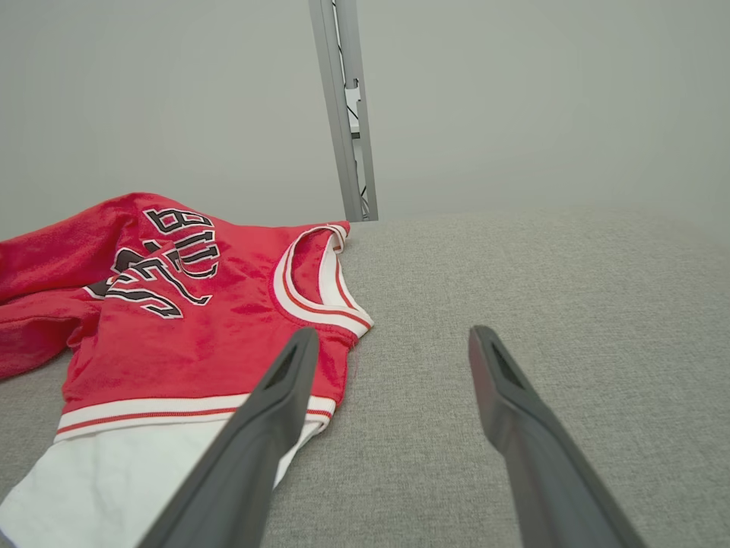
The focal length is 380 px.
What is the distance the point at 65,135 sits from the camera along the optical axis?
2.271 feet

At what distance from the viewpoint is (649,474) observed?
6.42 inches

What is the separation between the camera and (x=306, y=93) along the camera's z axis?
0.640 m

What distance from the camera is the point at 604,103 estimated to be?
615mm

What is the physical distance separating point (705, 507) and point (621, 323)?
0.415 ft

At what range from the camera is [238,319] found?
0.904 feet

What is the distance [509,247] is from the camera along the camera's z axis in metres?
0.360

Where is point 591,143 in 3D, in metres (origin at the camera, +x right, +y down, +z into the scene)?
(0.413, -0.239, 0.653)

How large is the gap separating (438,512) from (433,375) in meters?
0.077

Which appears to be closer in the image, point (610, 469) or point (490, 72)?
point (610, 469)

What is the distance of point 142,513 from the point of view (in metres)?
0.176

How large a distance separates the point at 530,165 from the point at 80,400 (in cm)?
71.9

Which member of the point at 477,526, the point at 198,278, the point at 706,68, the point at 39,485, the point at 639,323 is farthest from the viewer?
the point at 706,68

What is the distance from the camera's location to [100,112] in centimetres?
66.8

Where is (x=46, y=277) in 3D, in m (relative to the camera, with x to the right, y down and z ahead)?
(-0.266, 0.003, 0.317)

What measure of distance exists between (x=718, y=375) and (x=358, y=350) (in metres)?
0.219

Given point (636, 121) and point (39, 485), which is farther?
point (636, 121)

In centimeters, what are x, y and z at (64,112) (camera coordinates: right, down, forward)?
(-53.5, -28.8, 67.0)

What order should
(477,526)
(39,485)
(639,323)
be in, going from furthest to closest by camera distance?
(639,323), (39,485), (477,526)

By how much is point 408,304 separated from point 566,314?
0.378ft

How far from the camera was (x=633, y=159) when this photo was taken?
0.660m

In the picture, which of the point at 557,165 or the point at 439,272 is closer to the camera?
the point at 439,272

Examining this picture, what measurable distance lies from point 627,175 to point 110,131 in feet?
3.167
